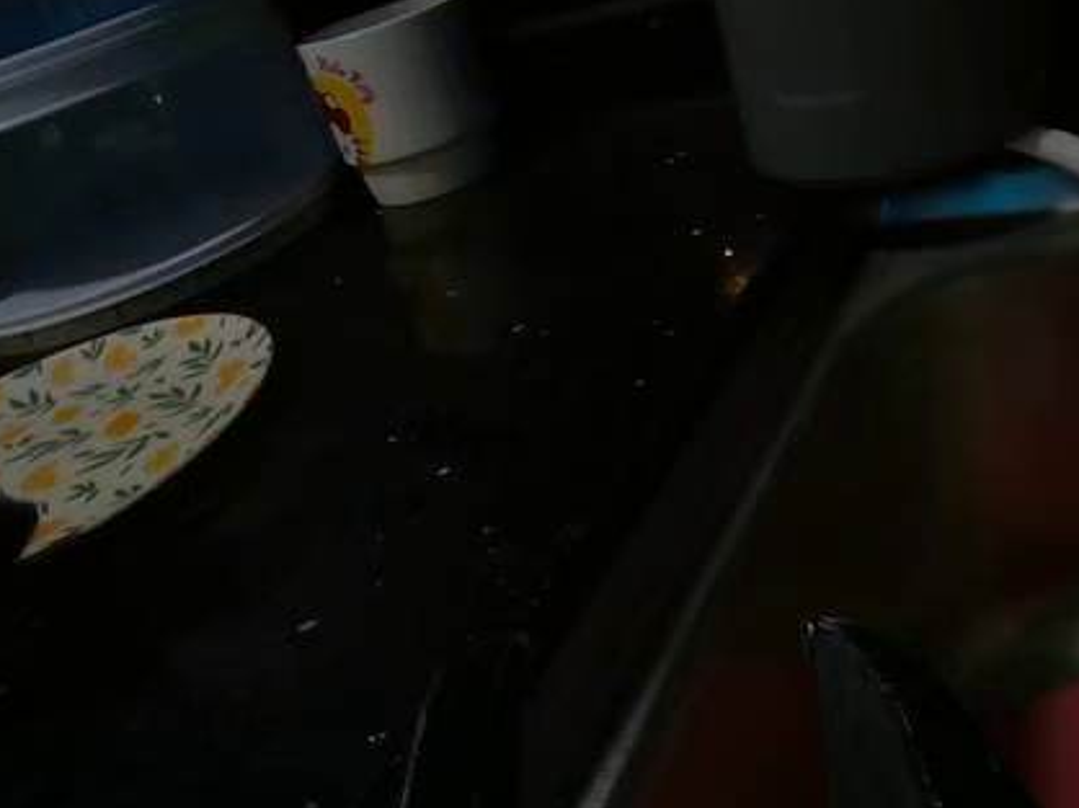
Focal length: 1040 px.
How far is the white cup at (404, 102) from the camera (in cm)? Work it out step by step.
Actual size ≈ 7.4 cm
Edge pixels: (334, 128), (475, 77)
Size in the image = √((475 − 334)² + (128 − 77)²) = 150 px
Depth = focal length × actual size / size in the image = 1040 × 7.4 / 150 = 51.3 cm
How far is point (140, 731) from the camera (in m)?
0.231
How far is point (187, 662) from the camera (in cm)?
24.9
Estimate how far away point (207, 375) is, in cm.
40.0
